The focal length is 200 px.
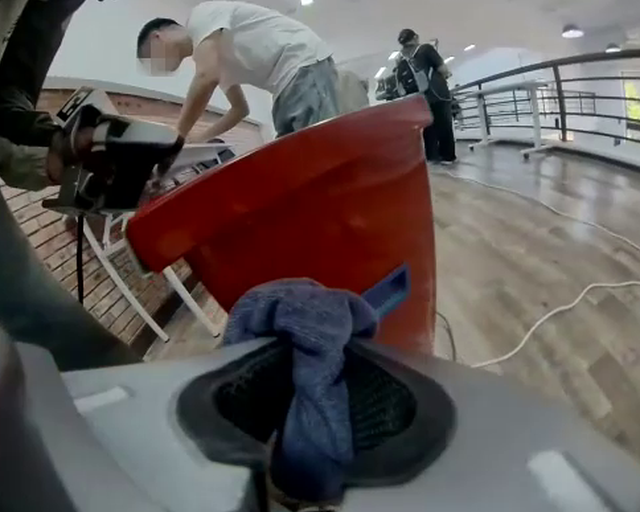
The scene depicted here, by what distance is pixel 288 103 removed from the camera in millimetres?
610

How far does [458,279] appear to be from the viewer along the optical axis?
0.637m

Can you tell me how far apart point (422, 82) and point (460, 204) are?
1438 millimetres

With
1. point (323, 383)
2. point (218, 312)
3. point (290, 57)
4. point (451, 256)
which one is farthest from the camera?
point (218, 312)

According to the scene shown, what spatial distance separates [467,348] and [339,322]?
55.2 cm

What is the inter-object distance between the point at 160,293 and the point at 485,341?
149.5cm

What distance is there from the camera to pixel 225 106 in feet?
6.722

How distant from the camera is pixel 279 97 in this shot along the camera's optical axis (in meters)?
0.612

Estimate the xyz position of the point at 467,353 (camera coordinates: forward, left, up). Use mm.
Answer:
(427, -377, -261)

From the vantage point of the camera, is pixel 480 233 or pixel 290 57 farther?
pixel 480 233

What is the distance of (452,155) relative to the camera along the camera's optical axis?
184.6 cm

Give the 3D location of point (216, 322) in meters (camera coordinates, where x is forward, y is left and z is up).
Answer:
(0.869, 0.486, -0.319)

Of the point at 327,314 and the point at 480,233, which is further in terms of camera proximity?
the point at 480,233

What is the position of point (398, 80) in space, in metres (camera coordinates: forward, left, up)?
(1.582, -0.856, 1.865)

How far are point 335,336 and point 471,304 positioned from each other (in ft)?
2.146

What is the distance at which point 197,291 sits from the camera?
1212 mm

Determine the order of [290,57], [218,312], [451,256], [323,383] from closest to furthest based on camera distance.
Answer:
[323,383], [290,57], [451,256], [218,312]

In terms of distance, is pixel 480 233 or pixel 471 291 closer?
pixel 471 291

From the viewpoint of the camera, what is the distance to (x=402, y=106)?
0.111 metres

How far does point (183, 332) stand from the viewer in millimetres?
862

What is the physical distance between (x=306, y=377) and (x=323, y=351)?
0.017 metres

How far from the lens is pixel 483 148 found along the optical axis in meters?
2.106

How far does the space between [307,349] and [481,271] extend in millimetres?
800
